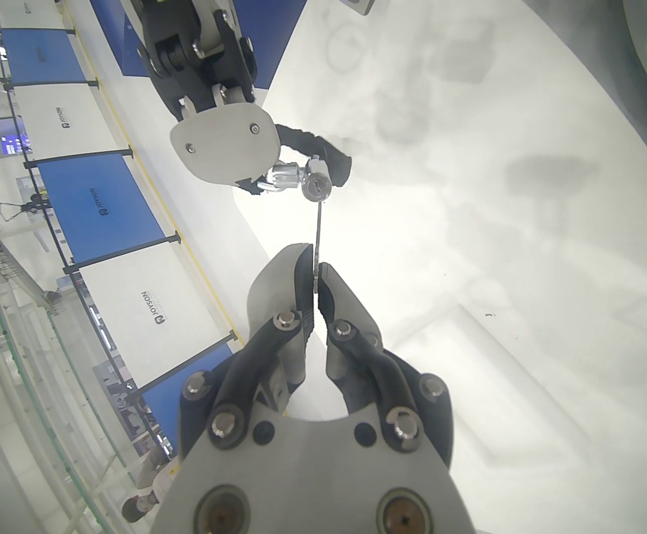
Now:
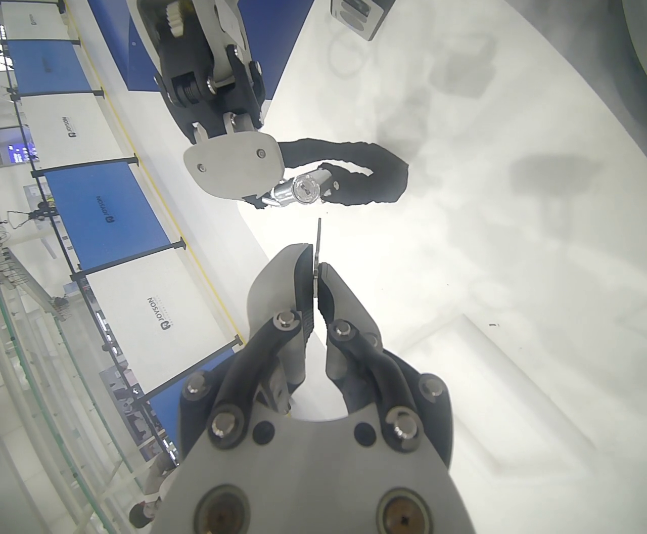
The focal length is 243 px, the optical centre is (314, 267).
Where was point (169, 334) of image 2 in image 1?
[163, 328]
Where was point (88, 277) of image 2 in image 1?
[81, 270]
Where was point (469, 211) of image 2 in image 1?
[466, 205]
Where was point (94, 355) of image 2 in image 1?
[88, 350]
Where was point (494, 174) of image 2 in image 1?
[492, 167]
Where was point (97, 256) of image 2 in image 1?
[90, 249]
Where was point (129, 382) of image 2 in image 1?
[122, 377]
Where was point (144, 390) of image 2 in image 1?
[138, 385]
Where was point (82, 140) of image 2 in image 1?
[76, 131]
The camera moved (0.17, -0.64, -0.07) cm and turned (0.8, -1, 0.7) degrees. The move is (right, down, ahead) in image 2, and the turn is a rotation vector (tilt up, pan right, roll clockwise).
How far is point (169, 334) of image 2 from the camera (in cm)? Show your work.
Match in image 1: (163, 328)
Lens distortion: small
Without the rotation = (163, 328) rotated by (-0.8, 1, -0.7) degrees = (169, 333)
Parallax in y = 333 - 334 = -1 px, too small to triangulate
Estimated depth: about 272.1 cm
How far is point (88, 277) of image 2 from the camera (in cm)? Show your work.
Match in image 1: (81, 270)
Lens distortion: too large to triangulate
Estimated depth: about 252.7 cm
